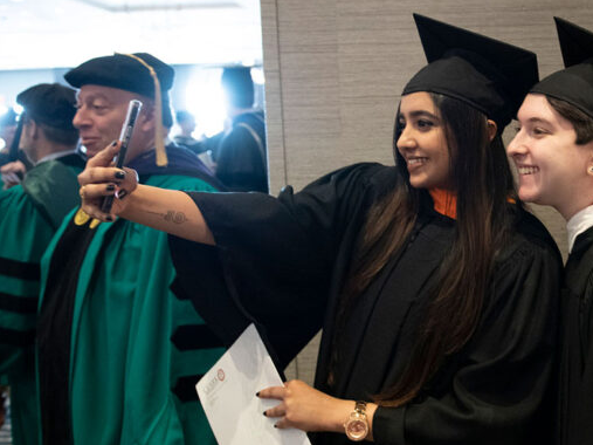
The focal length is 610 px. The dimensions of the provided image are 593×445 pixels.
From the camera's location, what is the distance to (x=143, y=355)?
1.65 meters

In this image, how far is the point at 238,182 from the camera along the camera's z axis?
399cm

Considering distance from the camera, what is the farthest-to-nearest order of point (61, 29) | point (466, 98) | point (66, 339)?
point (61, 29)
point (66, 339)
point (466, 98)

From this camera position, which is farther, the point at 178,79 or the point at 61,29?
the point at 178,79

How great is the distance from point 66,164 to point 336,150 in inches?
46.9

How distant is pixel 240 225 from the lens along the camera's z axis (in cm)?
151

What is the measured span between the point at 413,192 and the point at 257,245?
1.34 feet

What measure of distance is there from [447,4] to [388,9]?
0.22 m

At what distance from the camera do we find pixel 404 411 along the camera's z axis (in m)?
1.30

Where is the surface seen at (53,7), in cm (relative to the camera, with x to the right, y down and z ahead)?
(-419, -370, 1068)

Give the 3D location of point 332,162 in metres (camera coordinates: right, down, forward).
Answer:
(0.14, -0.23, 2.36)

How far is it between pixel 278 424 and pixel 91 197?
67 cm

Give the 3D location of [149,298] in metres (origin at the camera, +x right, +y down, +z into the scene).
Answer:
(-0.40, 0.20, 1.67)

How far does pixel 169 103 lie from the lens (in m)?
2.05

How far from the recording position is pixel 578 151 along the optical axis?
125cm

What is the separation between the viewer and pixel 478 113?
1386mm

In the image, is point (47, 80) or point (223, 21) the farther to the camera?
point (47, 80)

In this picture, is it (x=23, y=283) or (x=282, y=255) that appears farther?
(x=23, y=283)

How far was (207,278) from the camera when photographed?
1.57 metres

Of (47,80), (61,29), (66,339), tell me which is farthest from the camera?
(47,80)

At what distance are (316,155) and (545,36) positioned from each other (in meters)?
0.96

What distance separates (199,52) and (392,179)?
1455cm

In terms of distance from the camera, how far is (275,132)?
7.69 feet
